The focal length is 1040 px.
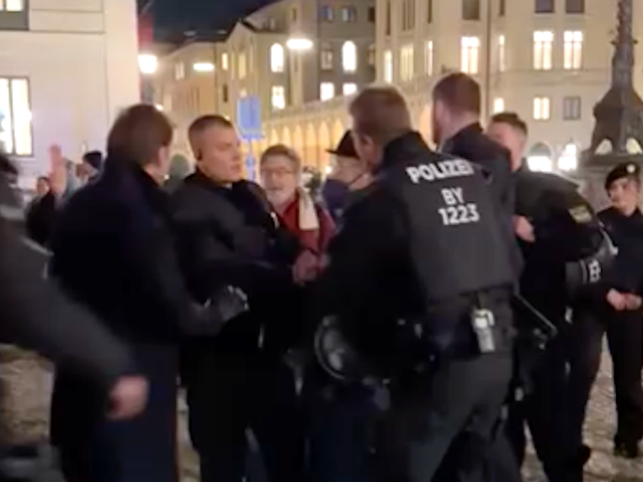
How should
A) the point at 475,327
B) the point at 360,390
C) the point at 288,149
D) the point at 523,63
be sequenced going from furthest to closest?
the point at 523,63 > the point at 288,149 > the point at 360,390 > the point at 475,327

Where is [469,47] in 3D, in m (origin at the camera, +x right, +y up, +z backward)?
(9.61, 12.59, -67.79)

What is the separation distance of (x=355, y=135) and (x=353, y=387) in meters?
1.24

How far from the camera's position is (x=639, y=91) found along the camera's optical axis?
48.8m

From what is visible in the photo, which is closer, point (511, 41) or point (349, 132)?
point (349, 132)

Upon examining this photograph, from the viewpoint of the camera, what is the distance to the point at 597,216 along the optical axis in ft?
20.5

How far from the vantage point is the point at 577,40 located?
2468 inches

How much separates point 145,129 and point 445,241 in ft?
4.42

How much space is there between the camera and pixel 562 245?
532 cm

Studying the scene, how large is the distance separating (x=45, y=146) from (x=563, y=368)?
18134mm

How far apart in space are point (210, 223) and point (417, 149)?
1.09 meters

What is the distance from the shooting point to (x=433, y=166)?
408cm

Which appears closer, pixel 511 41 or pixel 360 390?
pixel 360 390

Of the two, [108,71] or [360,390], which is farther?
[108,71]

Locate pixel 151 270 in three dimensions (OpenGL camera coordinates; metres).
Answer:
(-0.66, -0.11, -4.08)

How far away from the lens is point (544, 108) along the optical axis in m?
61.5

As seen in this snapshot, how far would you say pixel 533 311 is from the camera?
4959 mm

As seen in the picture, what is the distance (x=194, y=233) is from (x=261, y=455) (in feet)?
4.13

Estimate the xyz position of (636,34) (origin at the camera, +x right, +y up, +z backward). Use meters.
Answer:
(15.83, 10.40, -52.24)

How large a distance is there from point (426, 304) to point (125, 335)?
4.02ft

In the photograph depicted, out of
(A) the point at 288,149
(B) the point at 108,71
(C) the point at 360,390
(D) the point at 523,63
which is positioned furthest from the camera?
(D) the point at 523,63

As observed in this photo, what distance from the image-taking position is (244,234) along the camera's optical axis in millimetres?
4830

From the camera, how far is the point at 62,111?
72.9 feet
